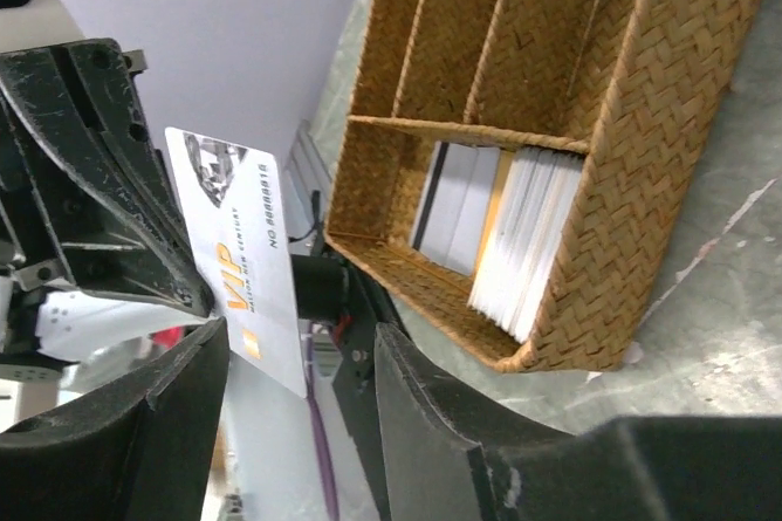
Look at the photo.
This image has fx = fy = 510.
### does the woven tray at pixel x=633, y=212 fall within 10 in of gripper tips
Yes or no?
Yes

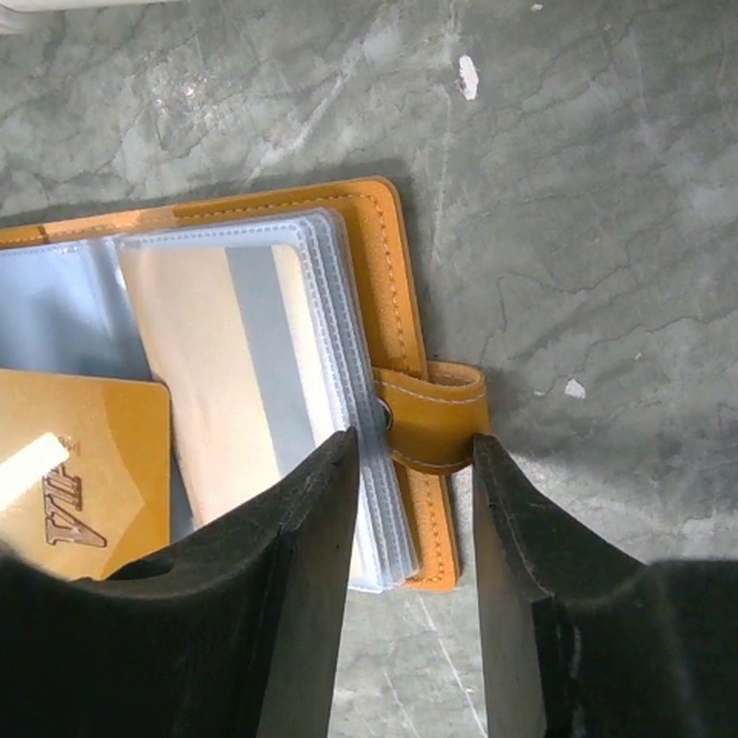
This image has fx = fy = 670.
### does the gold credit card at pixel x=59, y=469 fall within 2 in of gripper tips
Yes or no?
No

